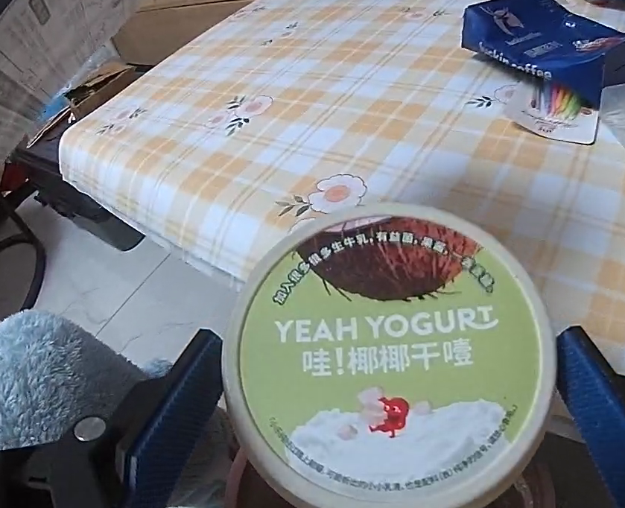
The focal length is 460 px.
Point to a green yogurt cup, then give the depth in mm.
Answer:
(391, 368), 99 mm

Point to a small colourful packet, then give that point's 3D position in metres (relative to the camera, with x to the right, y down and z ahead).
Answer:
(554, 109), at (0.175, -0.106, 0.291)

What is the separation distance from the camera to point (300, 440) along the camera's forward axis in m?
0.094

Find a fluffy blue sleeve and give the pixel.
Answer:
[18, 391]

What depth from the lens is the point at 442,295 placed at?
106mm

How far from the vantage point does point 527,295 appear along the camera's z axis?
10.2 centimetres

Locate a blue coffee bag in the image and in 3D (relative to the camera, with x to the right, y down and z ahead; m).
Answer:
(562,40), at (0.215, -0.187, 0.327)

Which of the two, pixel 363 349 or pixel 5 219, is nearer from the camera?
pixel 363 349

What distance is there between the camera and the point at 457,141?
1.007ft

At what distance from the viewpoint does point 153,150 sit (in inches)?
16.99

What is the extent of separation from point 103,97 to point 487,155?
101.4 centimetres

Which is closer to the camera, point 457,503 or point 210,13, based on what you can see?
point 457,503

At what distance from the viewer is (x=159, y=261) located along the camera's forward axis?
111.0 centimetres

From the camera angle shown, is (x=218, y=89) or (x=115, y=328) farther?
(x=115, y=328)

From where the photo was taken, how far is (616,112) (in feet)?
0.884

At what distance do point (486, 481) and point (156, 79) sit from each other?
2.048 feet

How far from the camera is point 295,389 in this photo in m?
0.100

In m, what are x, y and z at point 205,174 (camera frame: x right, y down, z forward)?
(-0.091, -0.064, 0.374)

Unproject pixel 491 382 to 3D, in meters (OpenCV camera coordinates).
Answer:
(0.038, 0.029, 0.094)

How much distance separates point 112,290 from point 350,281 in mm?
1111
